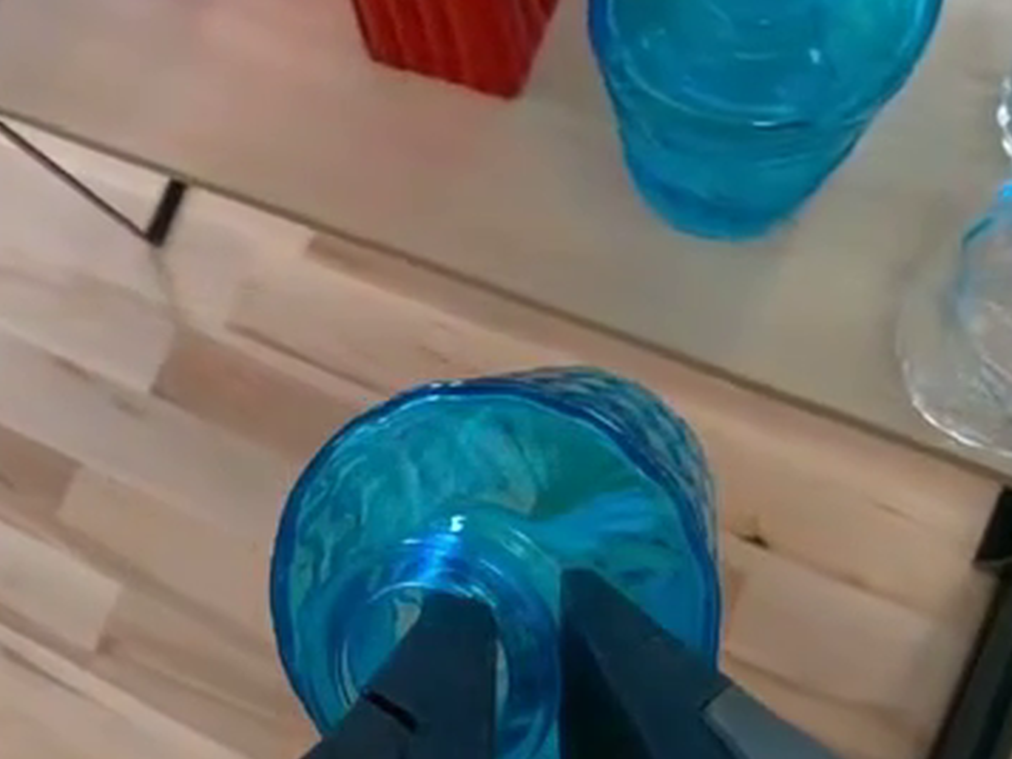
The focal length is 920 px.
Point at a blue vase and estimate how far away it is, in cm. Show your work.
Position in the image: (757, 41)
Opposite edges: (609, 92), (894, 92)
Size in pixels = 894 - 609 = 285 px
True size ~ 5.7 cm
Depth = focal length * true size / size in pixels = 920 * 5.7 / 285 = 18.4 cm
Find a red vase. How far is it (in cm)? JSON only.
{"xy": [453, 1], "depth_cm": 24.4}
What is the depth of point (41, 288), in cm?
47.3
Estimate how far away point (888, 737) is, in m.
0.364
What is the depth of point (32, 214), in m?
0.481
